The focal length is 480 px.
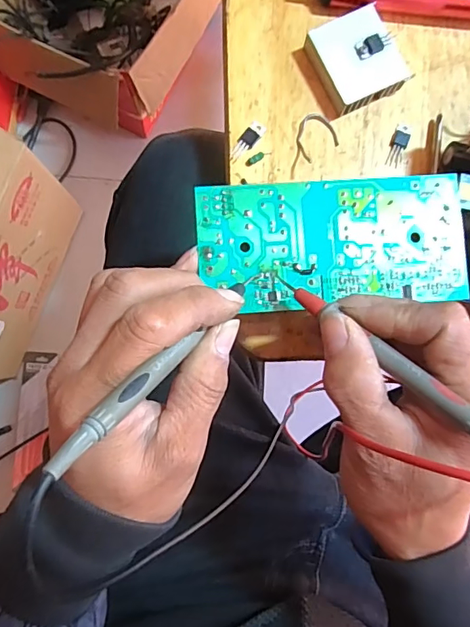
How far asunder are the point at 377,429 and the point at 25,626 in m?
0.185

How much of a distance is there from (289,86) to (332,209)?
10.5cm

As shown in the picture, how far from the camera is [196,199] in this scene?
0.268m

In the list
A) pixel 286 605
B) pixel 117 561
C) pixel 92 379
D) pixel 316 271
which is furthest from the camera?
pixel 286 605

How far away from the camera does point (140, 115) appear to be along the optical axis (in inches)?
31.61

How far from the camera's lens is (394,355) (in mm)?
213

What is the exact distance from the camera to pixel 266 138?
0.313 metres

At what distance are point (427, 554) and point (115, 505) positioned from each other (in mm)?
150

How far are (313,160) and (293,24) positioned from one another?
0.304ft

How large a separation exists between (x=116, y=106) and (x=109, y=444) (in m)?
0.652

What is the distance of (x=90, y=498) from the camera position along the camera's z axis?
210 millimetres

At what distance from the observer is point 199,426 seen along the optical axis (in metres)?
0.217

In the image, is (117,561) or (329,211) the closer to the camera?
(117,561)

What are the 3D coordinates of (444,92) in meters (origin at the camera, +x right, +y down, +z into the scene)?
(0.141, -0.148, 0.321)

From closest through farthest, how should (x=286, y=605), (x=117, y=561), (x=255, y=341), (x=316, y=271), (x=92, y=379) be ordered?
(x=92, y=379) → (x=117, y=561) → (x=316, y=271) → (x=255, y=341) → (x=286, y=605)

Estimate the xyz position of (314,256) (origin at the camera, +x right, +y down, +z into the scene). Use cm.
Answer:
(4.4, -3.2, 26.6)

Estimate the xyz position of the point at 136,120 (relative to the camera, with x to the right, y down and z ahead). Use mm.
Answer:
(-163, -322, 813)

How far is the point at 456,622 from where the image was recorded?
0.754 ft

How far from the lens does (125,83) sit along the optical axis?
0.701 m

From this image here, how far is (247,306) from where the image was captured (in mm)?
266

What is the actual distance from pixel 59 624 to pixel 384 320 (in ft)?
0.699

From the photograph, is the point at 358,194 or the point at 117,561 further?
the point at 358,194

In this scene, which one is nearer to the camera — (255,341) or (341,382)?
(341,382)
